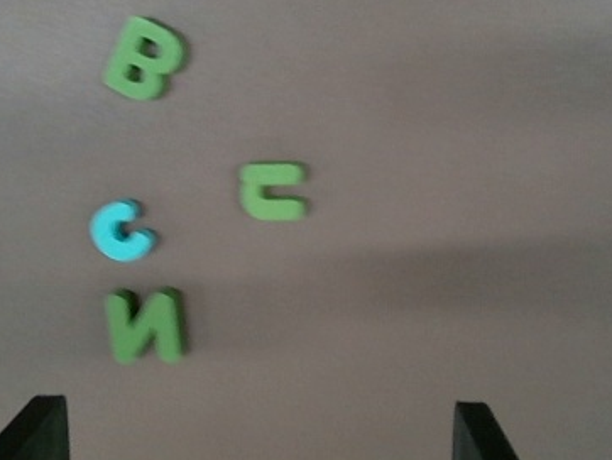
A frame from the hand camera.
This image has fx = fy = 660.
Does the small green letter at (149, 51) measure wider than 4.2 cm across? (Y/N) N
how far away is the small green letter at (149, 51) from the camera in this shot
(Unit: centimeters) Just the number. 26.9
